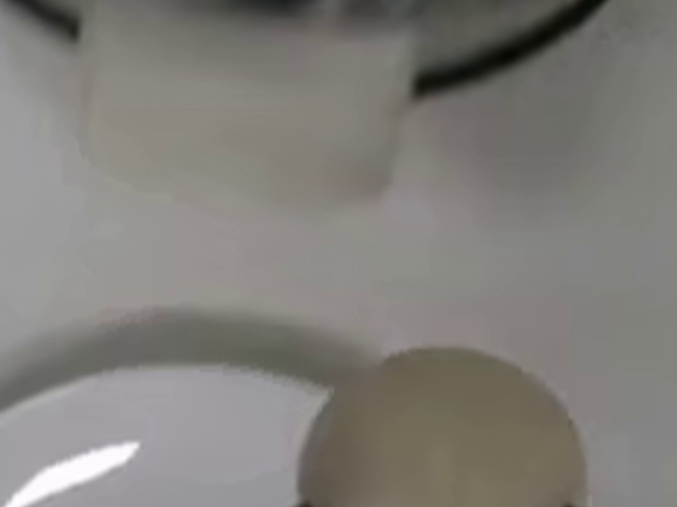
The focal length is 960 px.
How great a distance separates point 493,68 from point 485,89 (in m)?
0.01

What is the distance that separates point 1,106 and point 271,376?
0.600 ft

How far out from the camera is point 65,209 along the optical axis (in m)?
0.47

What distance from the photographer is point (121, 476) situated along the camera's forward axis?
0.44 m

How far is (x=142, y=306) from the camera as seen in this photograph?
1.525 ft

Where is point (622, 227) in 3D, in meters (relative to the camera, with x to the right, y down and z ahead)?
(0.154, -0.014, 0.512)

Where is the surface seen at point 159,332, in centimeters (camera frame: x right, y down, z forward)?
(-8.5, 3.8, 46.4)

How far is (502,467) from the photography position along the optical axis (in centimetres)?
22.2

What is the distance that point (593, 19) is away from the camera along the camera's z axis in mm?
533

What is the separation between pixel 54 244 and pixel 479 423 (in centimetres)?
29.3

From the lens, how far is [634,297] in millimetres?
506

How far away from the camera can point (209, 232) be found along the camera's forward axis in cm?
47.7

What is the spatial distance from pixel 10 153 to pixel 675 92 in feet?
1.16

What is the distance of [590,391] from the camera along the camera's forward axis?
493mm

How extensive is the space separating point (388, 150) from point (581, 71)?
4.75 inches

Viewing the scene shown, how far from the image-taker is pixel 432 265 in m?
0.49

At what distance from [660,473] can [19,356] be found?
0.33 m

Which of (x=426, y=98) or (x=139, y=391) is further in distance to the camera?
(x=426, y=98)

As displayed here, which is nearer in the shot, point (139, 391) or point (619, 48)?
point (139, 391)

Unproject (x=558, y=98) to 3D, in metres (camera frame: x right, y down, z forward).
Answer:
(0.120, -0.084, 0.519)
